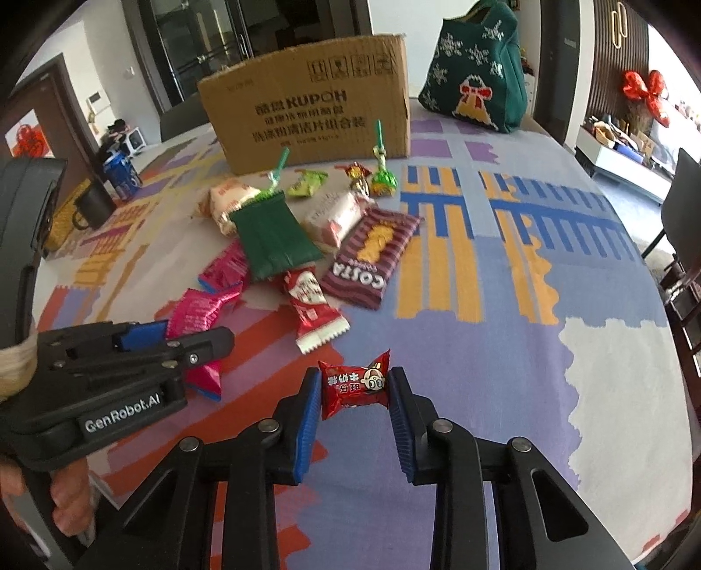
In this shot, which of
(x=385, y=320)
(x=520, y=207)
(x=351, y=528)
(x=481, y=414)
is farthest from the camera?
(x=520, y=207)

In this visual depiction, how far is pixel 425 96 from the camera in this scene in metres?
0.348

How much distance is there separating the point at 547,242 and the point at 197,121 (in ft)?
3.614

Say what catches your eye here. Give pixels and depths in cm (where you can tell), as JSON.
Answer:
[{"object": "blue can", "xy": [122, 172]}, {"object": "patterned tablecloth", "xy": [503, 333], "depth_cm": 14.9}, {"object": "dark mug", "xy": [93, 205]}]

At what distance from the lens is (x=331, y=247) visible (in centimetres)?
18.9

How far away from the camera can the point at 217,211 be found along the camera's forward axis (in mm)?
225

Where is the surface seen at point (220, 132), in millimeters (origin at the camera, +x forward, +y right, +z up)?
(249, -161, 204)

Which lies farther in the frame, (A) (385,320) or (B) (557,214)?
(B) (557,214)

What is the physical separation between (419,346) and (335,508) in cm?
10.3

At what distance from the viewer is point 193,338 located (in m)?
0.121

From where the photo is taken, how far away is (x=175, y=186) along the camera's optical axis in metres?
0.356

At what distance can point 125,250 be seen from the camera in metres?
0.275

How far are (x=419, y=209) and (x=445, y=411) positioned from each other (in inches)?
6.56

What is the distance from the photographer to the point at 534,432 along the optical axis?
0.112 meters

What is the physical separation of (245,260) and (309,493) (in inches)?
6.42

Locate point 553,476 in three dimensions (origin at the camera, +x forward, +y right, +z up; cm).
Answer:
(4.7, 5.5, -4.8)

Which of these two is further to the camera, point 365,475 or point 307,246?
point 307,246

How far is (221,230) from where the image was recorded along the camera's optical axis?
0.740ft
